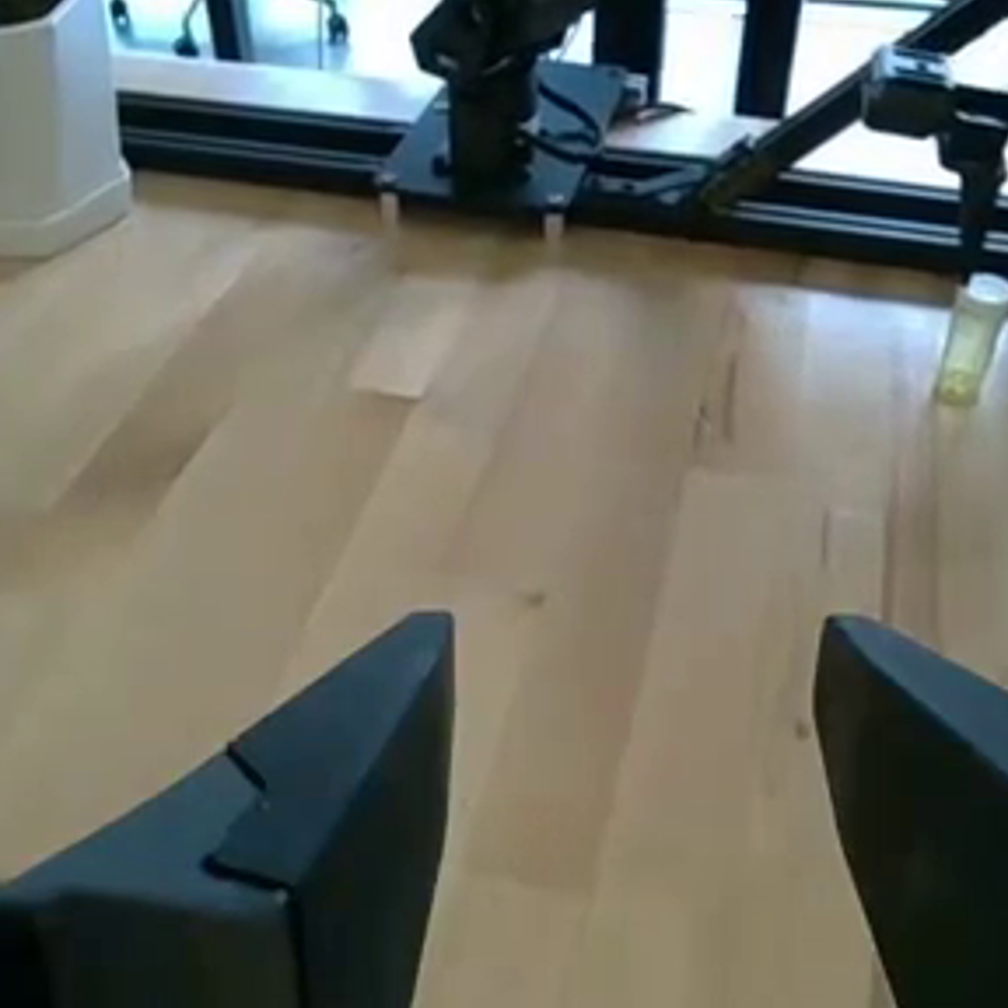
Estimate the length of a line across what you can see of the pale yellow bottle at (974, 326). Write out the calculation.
Actual size ≈ 6.7 cm
Endpoints: (947, 399), (993, 278)
Apparent size = √((993 - 947)² + (399 - 278)²) = 129 px
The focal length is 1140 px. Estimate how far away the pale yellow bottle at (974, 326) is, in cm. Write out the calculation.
Depth = focal length · actual size / apparent size = 1140 · 6.7 / 129 = 59.2 cm
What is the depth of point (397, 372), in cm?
60.8
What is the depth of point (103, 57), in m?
0.68
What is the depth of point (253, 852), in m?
0.06
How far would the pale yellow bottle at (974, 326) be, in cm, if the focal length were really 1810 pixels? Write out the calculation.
Depth = focal length · actual size / apparent size = 1810 · 6.7 / 129 = 94.0 cm
